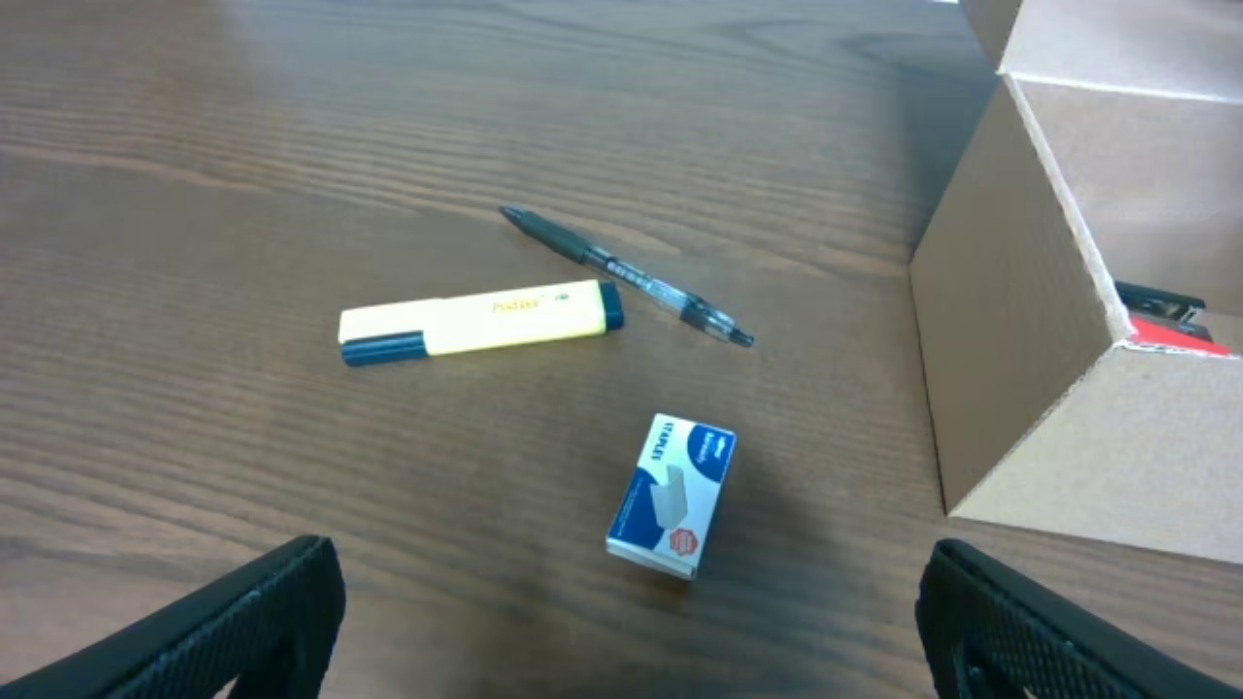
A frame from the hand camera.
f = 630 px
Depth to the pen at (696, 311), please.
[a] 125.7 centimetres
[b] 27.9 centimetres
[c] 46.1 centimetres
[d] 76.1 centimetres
b
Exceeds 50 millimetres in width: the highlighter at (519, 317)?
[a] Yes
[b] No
b
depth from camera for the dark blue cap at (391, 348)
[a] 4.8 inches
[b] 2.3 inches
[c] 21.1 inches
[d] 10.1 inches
d
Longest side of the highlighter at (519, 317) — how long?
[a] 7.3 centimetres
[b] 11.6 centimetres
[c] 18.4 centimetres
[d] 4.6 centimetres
b
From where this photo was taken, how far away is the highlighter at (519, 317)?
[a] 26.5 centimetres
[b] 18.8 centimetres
a
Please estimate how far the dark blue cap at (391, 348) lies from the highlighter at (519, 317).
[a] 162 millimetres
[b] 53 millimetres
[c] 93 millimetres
b
